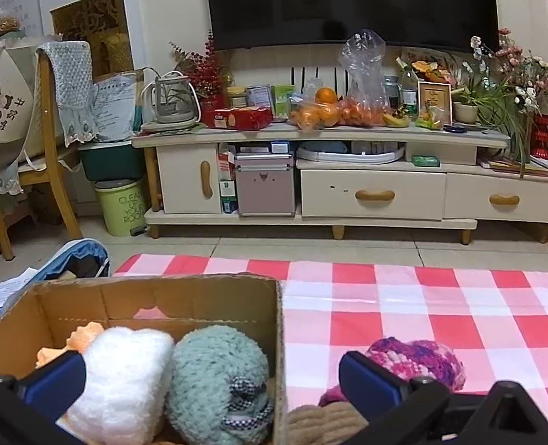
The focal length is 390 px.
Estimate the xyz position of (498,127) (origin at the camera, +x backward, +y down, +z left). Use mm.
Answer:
(-1313, -387, -886)

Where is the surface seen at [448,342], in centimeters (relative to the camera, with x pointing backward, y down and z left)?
(-34.2, 11.1, -17.5)

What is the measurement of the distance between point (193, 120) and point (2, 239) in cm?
97.7

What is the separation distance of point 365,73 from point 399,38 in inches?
11.42

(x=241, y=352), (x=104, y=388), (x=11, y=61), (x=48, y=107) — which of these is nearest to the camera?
(x=104, y=388)

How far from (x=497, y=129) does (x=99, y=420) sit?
5.161 feet

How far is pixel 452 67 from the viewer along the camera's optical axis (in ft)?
4.55

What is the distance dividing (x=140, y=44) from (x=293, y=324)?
5.021ft

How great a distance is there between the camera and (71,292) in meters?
0.28

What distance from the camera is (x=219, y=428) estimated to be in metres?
0.22

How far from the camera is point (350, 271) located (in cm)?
46.5

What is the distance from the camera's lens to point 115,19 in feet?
4.78

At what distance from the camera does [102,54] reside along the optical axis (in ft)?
5.02

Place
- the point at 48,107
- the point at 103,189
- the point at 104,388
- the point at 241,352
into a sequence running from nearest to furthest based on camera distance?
the point at 104,388 < the point at 241,352 < the point at 48,107 < the point at 103,189

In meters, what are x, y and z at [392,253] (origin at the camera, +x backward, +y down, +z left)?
(-1.332, 0.102, -0.420)

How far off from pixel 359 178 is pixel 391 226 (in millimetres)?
213

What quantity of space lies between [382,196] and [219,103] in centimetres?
69.9

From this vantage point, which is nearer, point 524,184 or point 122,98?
point 524,184

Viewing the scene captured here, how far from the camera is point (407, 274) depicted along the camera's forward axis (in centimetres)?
45.5

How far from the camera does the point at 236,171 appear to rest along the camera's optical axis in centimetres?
134.8

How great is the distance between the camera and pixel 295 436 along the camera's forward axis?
0.576 ft

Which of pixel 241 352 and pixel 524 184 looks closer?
pixel 241 352

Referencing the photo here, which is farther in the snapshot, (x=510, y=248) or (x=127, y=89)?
(x=127, y=89)
